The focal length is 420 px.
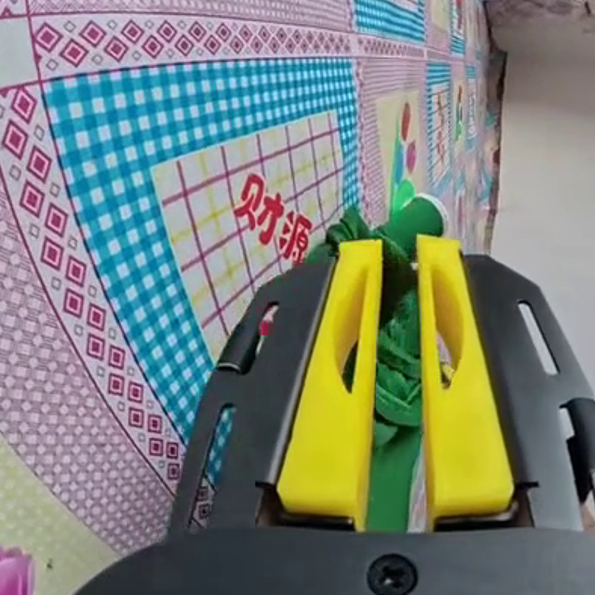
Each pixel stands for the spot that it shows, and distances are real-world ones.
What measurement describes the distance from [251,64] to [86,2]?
0.316 feet

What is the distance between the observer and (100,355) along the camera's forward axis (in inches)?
5.52

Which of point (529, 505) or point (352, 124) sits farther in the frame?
point (352, 124)

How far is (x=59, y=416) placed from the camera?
0.413 feet

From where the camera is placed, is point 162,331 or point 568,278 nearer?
point 162,331

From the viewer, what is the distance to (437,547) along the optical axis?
5.1cm

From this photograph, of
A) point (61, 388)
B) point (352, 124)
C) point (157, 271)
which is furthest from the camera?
point (352, 124)

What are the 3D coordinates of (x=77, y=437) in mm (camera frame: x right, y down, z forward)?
(-75, 46, 132)

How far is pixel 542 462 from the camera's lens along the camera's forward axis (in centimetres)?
6.1

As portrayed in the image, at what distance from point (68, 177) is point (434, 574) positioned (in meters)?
0.134

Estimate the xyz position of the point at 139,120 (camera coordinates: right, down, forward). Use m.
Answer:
(-0.059, -0.060, 0.140)

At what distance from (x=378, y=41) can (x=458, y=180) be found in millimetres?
621

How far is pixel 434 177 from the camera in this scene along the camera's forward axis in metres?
0.630

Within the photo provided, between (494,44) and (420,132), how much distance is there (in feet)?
5.029

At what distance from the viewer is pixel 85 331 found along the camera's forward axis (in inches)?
5.27

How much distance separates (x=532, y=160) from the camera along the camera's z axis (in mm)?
1472

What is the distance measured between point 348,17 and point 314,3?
63mm

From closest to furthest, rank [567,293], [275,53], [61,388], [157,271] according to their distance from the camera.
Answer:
[61,388], [157,271], [275,53], [567,293]

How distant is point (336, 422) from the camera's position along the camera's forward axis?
7.7cm

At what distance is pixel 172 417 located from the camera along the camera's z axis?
0.574ft

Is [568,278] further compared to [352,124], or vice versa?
[568,278]

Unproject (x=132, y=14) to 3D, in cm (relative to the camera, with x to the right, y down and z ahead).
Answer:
(-6.3, -9.4, 12.4)

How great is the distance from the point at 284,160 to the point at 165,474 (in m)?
0.169
